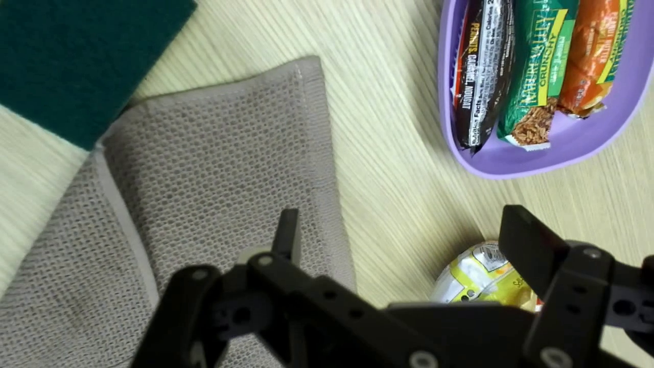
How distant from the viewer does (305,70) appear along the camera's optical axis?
9.76 inches

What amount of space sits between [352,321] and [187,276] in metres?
0.052

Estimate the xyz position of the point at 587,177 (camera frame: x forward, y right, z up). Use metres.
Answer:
(0.364, 0.250, 0.003)

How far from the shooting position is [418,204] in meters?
0.323

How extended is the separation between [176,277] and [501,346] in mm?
85

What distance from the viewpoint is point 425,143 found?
30.1 cm

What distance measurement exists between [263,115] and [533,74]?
7.66 inches

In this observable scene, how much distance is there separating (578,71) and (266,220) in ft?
0.857

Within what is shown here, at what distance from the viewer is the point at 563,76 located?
0.277 metres

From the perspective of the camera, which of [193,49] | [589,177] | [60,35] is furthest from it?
[589,177]

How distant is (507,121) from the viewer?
11.28 inches

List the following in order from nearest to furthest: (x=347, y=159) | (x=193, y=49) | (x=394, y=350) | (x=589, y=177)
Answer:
1. (x=394, y=350)
2. (x=193, y=49)
3. (x=347, y=159)
4. (x=589, y=177)

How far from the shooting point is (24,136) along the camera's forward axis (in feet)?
0.737

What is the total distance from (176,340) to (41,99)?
0.627 feet

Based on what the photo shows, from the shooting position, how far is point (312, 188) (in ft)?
0.938

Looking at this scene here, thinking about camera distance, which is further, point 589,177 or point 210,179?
point 589,177

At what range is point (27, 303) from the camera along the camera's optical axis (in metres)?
0.245

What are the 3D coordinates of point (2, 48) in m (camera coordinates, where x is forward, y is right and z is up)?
(0.190, -0.167, 0.067)

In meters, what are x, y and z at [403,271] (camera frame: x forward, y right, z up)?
(0.351, 0.068, -0.086)

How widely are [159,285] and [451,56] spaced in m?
0.275

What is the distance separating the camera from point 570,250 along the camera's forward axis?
0.115 metres

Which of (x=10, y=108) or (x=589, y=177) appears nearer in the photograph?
(x=10, y=108)

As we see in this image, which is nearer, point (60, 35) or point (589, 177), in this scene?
point (60, 35)
